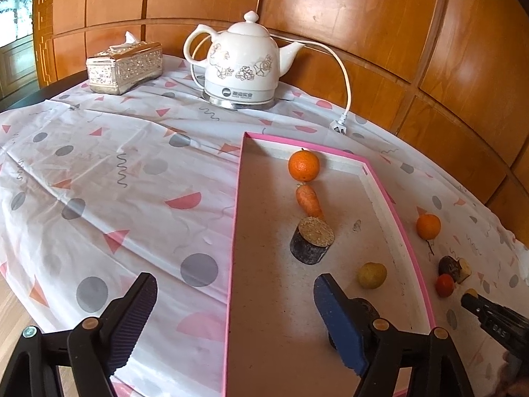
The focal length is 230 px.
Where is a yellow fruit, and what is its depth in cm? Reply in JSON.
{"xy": [372, 275], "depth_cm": 17.7}
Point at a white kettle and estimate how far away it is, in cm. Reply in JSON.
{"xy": [242, 60], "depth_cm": 34.9}
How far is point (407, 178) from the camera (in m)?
0.34
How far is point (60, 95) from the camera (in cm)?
43.1
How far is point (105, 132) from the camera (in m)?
0.31
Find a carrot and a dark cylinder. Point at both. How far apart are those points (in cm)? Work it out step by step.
Carrot: pixel (308, 201), depth ~ 23.5 cm
Dark cylinder: pixel (313, 241), depth ~ 18.5 cm
Difference across the image ~ 3.7 cm
Depth difference = 23.5 - 18.5 = 5.0 cm
Total distance = sqrt(difference across the image**2 + depth difference**2) = sqrt(3.7**2 + 5.0**2) = 6.2 cm
